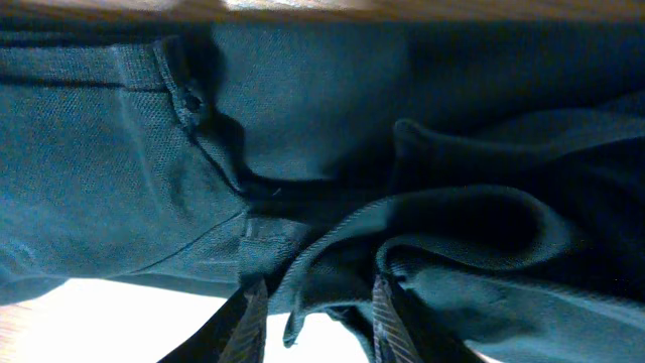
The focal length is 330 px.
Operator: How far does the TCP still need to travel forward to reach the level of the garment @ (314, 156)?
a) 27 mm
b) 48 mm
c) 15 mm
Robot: b) 48 mm
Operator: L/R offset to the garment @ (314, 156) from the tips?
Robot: left by 2 mm
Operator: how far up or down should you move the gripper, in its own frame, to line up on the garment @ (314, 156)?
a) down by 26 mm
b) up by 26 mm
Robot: b) up by 26 mm
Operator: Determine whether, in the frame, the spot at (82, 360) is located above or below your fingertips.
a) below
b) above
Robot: a) below
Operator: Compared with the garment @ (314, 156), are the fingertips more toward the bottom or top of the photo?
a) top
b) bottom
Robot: b) bottom
